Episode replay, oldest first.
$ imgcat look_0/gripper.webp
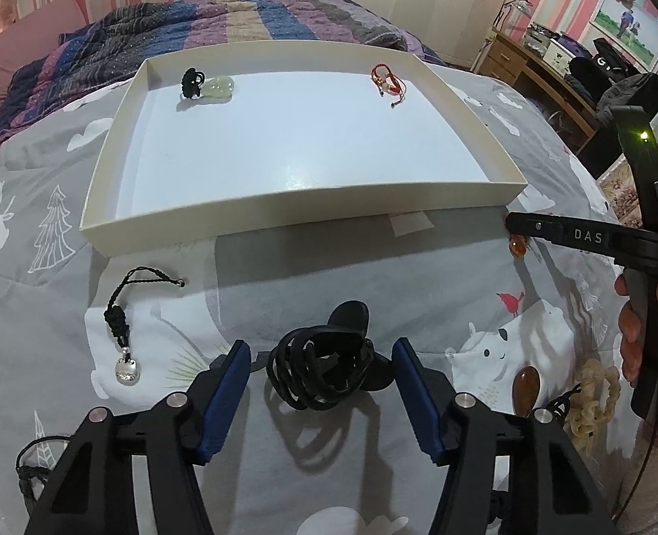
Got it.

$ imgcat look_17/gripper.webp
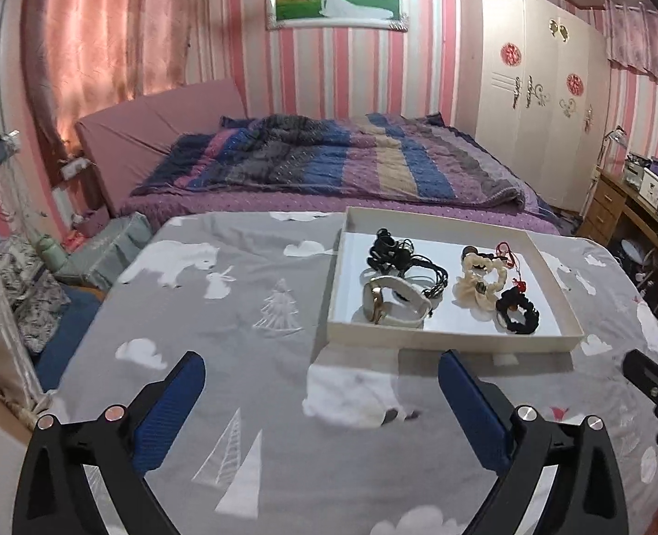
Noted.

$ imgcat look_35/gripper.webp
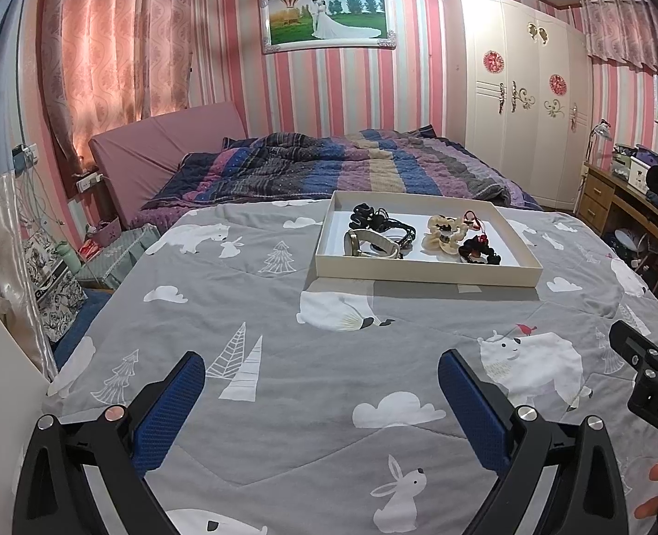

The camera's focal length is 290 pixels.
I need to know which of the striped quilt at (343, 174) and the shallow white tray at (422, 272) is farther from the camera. the striped quilt
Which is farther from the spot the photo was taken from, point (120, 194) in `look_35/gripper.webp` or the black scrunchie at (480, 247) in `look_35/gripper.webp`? point (120, 194) in `look_35/gripper.webp`
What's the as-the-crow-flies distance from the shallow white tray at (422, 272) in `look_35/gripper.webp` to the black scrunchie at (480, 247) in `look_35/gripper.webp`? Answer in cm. 13.0 centimetres
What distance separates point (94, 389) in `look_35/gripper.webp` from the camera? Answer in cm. 21.8 centimetres
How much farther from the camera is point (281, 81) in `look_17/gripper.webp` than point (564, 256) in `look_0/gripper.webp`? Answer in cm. 219.7 centimetres
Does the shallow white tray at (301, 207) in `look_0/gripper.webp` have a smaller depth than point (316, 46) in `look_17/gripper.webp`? yep
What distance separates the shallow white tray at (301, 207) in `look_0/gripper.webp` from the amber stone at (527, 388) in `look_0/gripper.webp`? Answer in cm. 18.9 centimetres
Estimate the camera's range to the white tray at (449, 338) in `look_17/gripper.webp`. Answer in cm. 26.5 centimetres
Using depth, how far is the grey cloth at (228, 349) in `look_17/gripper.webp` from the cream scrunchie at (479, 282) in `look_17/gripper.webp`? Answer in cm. 32.4 centimetres
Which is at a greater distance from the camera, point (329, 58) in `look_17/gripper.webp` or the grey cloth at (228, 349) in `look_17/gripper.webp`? point (329, 58) in `look_17/gripper.webp`
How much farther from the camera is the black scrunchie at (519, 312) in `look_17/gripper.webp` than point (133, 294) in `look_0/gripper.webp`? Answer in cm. 18.5 centimetres
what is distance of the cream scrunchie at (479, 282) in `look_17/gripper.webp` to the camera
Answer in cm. 34.6 centimetres
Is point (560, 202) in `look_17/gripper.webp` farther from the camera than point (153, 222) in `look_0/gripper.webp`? yep
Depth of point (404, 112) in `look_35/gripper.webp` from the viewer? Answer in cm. 261.6 centimetres
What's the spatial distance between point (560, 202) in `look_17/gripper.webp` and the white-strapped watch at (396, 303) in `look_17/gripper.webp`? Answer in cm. 310.1 centimetres
